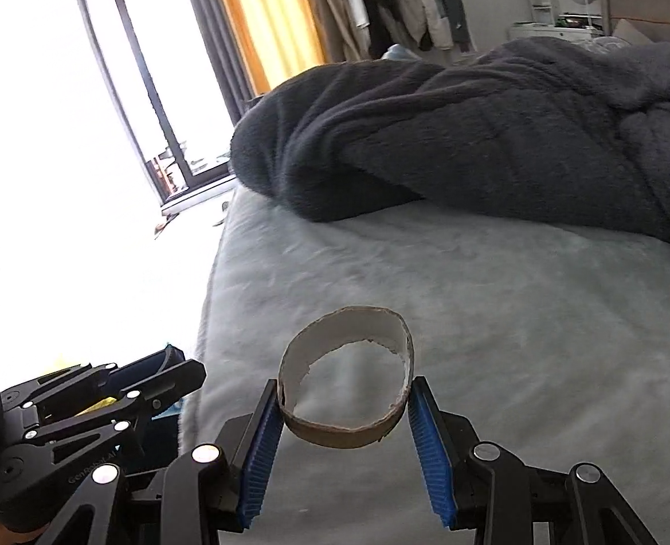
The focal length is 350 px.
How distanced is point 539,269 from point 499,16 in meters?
2.48

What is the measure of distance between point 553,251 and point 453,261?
0.335 feet

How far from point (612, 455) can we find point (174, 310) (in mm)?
1365

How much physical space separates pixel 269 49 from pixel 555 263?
6.313ft

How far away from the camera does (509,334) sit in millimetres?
223

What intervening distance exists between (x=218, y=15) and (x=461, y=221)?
189.5 centimetres

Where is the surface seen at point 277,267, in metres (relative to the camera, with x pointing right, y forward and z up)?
(-0.063, 0.381, 0.006)

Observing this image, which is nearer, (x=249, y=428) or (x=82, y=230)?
(x=249, y=428)

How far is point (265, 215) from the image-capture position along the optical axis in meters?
0.54

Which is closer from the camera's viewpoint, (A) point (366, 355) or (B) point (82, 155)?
(A) point (366, 355)

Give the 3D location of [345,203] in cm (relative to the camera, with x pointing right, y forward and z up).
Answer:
(1.3, 44.0, 8.7)

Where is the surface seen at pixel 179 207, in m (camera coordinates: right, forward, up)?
(-1.066, 2.233, 0.457)

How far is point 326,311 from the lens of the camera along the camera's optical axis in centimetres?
29.5

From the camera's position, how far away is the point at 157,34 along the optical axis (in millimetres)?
1705

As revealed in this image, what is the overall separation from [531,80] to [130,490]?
536mm

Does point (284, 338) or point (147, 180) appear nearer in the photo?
point (284, 338)

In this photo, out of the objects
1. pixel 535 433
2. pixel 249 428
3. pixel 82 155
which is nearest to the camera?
pixel 249 428

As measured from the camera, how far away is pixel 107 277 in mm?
1429

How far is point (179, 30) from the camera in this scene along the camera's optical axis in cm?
172.8

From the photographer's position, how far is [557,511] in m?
0.06

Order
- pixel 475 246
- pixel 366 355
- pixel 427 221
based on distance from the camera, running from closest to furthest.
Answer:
pixel 366 355 → pixel 475 246 → pixel 427 221

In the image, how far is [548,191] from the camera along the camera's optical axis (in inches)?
12.23

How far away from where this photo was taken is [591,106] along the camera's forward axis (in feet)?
1.08
